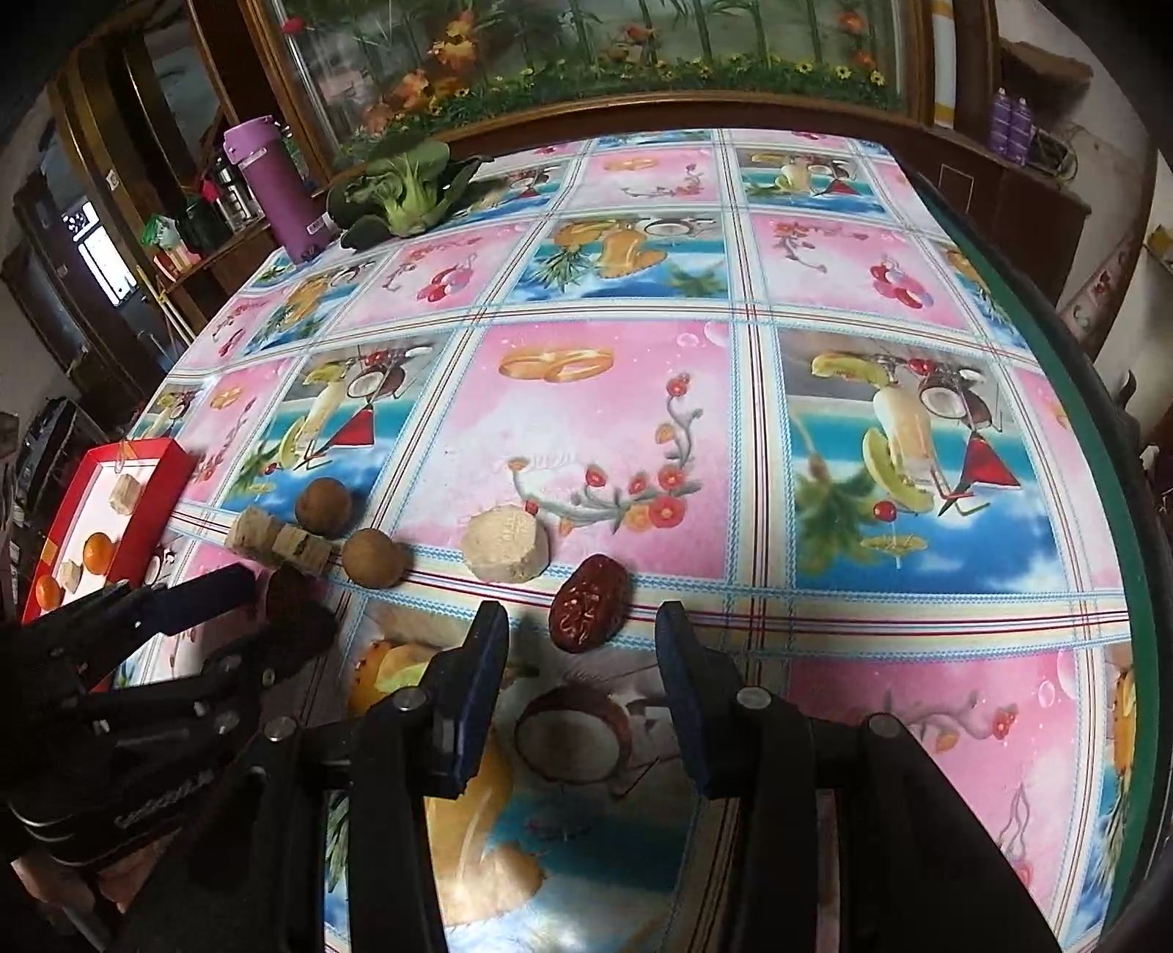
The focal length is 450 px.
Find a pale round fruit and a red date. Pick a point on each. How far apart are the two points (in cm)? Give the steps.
Pale round fruit: pixel (372, 561), depth ≈ 13.6 cm
Red date: pixel (588, 603), depth ≈ 12.1 cm
Gap across the image ≈ 7.1 cm
Depth gap = 13.6 - 12.1 = 1.5 cm
Straight-line distance = √(gap across the image² + depth gap²) = √(7.1² + 1.5²) = 7.3 cm
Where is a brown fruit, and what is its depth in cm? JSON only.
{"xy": [323, 507], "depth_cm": 15.2}
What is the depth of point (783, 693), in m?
0.106
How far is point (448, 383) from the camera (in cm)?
20.3
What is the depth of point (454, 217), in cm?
35.3
